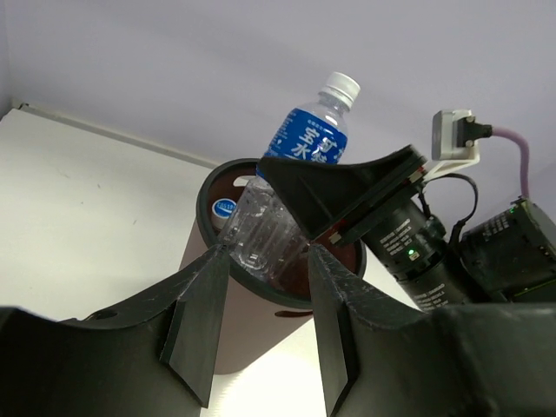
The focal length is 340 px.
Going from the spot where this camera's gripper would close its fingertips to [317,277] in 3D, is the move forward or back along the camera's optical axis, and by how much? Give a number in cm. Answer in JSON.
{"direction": "back", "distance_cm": 3.4}

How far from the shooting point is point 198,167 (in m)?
0.728

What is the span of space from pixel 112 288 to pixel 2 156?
290mm

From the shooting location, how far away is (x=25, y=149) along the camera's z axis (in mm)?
563

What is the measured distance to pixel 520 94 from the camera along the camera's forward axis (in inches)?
28.31

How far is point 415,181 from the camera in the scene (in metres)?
0.231

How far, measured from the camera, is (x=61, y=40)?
1.883 ft

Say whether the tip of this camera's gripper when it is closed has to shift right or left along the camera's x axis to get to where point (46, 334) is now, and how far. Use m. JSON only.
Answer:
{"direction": "left", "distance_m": 0.022}

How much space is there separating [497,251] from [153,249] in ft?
1.566

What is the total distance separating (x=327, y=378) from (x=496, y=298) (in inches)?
8.14

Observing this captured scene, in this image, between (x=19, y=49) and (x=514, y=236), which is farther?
(x=19, y=49)

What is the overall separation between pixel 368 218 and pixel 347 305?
17.1 cm

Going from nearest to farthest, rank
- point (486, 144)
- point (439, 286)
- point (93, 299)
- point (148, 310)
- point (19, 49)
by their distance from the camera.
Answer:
point (148, 310), point (439, 286), point (93, 299), point (19, 49), point (486, 144)

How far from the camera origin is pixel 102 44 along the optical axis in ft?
1.920

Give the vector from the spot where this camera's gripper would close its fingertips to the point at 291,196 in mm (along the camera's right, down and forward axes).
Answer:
(14, -29, 113)

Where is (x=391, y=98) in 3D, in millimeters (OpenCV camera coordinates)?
(231, -239, 703)

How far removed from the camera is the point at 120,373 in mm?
56

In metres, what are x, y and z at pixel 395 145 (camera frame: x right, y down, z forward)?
(0.269, -0.158, 0.790)

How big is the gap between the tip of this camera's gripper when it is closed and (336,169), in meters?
0.117

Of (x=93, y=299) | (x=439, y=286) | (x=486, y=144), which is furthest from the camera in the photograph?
(x=486, y=144)

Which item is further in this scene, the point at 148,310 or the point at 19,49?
the point at 19,49

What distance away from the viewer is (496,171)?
2.869ft

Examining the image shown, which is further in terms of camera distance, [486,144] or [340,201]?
[486,144]

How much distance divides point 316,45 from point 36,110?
54.6cm

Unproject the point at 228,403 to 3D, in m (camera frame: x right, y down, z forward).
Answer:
(-0.070, 0.252, 0.447)

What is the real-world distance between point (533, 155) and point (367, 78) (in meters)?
0.511

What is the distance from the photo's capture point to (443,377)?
0.117 ft
